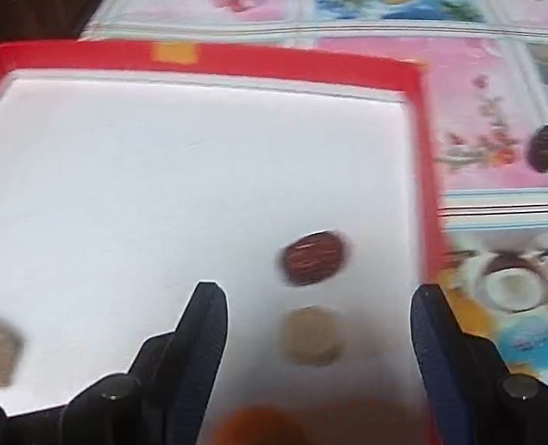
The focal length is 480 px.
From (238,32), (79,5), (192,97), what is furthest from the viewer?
(79,5)

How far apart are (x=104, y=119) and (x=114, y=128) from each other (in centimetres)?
1.1

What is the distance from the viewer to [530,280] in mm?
191

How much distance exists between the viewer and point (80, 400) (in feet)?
0.247

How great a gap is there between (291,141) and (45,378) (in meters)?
0.160

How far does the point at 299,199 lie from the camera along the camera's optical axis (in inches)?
8.62

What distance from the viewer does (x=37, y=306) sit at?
0.624ft

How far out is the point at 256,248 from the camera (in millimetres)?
205

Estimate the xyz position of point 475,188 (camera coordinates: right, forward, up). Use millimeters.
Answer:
(99, 222, 15)

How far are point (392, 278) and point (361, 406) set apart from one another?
56 mm

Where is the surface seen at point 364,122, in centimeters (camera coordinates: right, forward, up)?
(4.7, 24.6, 5.2)

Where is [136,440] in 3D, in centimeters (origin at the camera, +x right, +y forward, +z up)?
(-2.4, 7.4, -3.7)

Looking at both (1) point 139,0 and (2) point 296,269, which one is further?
(1) point 139,0

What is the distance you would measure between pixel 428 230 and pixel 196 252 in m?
0.098

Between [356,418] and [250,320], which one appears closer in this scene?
[356,418]

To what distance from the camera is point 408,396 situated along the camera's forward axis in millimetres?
168

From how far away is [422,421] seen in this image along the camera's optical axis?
16.2 cm

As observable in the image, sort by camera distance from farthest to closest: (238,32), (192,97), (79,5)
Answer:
(79,5), (238,32), (192,97)

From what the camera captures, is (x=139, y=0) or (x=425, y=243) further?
(x=139, y=0)

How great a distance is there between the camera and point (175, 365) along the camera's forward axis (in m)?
0.088

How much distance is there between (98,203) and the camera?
220 millimetres

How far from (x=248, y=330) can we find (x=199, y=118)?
121 millimetres

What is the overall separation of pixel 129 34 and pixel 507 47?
26.0 cm
